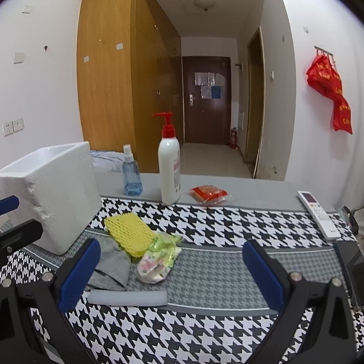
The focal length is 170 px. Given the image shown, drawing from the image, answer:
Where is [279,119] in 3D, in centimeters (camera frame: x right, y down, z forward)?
(88.9, -57.9, 130.4)

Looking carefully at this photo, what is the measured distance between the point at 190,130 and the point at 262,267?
3.90 m

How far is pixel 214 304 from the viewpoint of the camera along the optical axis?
176 mm

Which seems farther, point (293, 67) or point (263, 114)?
point (263, 114)

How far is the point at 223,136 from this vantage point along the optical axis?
3.71 metres

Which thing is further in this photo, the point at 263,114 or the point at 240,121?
the point at 240,121

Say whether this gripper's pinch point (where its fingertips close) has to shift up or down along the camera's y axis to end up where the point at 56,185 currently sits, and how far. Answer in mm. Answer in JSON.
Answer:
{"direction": "up", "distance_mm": 39}

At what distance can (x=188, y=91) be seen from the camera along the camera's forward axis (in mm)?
3387

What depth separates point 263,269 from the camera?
0.07 meters

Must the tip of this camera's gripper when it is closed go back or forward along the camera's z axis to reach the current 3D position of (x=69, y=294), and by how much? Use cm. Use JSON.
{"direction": "back", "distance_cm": 7.3}

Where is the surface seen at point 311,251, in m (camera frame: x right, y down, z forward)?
(0.249, 0.125, 0.235)

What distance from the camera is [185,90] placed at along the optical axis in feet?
11.10

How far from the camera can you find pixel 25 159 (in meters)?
0.27

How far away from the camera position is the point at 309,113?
947 millimetres

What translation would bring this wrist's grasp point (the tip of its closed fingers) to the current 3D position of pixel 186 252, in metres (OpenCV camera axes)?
(0.016, 0.072, 0.135)

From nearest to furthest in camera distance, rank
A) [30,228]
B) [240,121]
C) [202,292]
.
[30,228], [202,292], [240,121]

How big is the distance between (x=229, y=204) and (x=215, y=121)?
3.55 meters

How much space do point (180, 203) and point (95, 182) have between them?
20.0cm

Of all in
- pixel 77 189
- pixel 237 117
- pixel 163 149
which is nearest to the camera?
pixel 77 189

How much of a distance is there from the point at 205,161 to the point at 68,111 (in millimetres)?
2172

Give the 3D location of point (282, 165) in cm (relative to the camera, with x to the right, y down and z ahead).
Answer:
(85.3, -14.6, 126.5)

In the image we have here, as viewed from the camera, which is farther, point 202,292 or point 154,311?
point 202,292

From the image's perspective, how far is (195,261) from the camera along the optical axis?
0.25 metres

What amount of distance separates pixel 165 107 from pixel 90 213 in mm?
2203

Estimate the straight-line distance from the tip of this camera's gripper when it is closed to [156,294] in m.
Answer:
0.12

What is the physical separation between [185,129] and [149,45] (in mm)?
2447

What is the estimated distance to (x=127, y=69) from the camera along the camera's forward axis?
1.14 m
